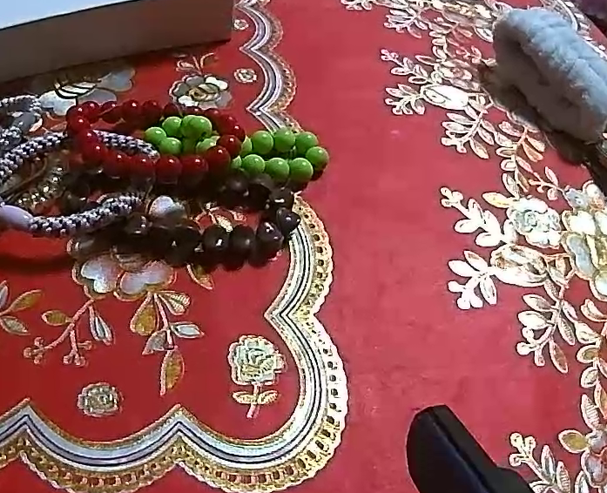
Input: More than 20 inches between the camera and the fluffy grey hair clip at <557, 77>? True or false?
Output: false
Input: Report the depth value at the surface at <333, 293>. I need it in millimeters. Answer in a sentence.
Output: In this image, the depth of the surface at <333, 293> is roughly 182 millimeters.
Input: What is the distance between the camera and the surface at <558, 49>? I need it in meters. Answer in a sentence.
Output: Measured from the camera, the surface at <558, 49> is 0.252 meters away.
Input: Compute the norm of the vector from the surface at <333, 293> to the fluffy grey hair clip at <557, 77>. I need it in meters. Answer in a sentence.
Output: The actual distance between the surface at <333, 293> and the fluffy grey hair clip at <557, 77> is close to 0.177 meters.
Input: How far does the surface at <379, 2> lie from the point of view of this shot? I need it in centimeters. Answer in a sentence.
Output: The z-distance from the camera to the surface at <379, 2> is 32.5 centimeters.
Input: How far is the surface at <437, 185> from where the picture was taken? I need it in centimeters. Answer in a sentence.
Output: The range from the camera to the surface at <437, 185> is 22.3 centimeters.
